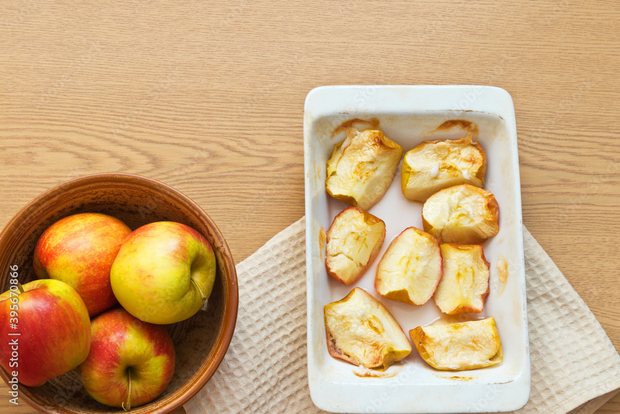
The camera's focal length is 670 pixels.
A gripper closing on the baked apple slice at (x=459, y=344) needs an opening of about 1.5 inches.
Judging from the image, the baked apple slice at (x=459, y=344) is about 2.7 inches long.
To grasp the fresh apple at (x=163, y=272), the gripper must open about 2.8 inches.
